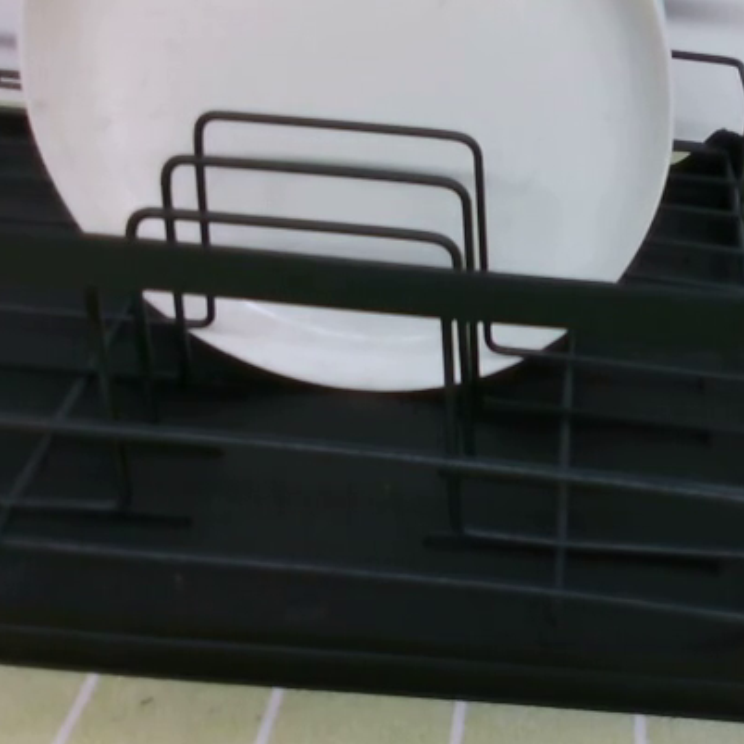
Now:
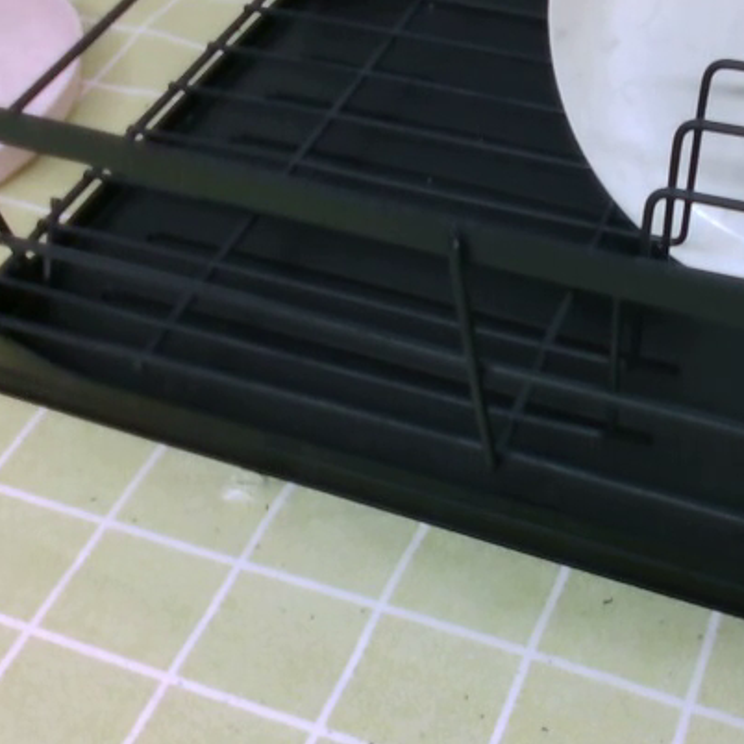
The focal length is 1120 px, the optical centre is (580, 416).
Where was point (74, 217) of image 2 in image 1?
out of view
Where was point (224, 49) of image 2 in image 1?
out of view
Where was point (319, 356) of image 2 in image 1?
out of view
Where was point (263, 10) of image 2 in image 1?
out of view
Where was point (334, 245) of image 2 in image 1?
out of view
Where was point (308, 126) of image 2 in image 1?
out of view
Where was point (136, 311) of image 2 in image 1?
out of view
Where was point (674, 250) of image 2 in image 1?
[207, 339]
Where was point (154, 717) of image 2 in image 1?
out of view
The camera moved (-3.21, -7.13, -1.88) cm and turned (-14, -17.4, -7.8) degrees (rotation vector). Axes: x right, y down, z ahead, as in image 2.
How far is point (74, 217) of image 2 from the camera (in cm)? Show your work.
Same point in image 1: out of view, so can't triangulate
Depth by eye ≈ 43.4 cm
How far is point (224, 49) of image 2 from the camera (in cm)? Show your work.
Same point in image 1: out of view, so can't triangulate
Depth by eye ≈ 48.3 cm
